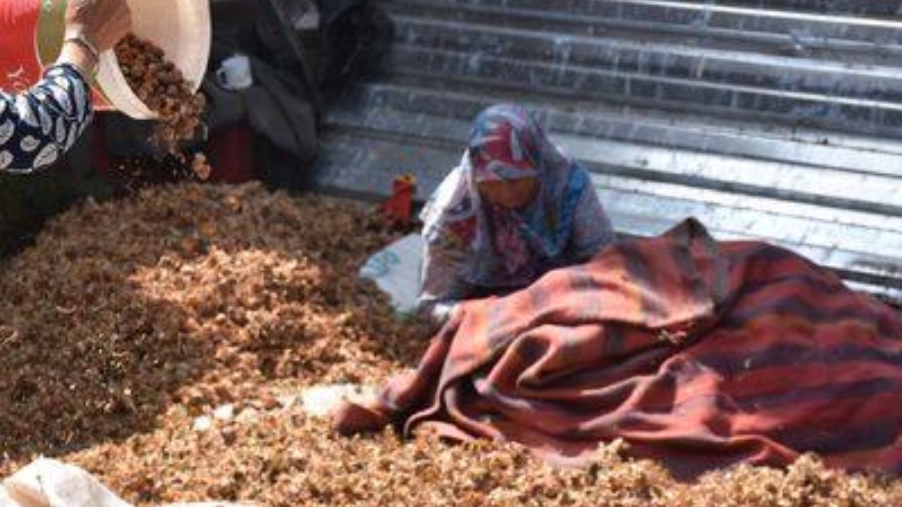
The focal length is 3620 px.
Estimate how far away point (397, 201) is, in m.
14.89
